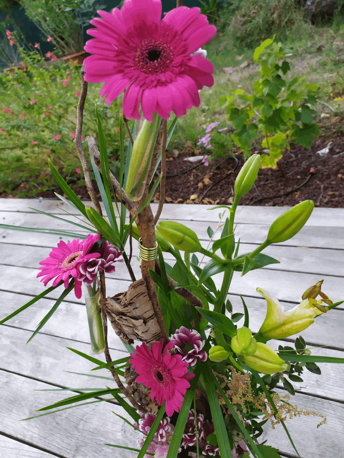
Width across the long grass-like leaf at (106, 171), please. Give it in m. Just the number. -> 0.008
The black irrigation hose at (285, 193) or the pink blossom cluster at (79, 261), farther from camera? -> black irrigation hose
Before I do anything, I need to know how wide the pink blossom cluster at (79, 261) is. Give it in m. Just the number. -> 0.115
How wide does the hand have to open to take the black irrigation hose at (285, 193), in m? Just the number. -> 0.016
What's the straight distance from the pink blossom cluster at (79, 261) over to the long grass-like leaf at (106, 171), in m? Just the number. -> 0.121
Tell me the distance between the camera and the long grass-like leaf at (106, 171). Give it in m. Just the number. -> 0.537
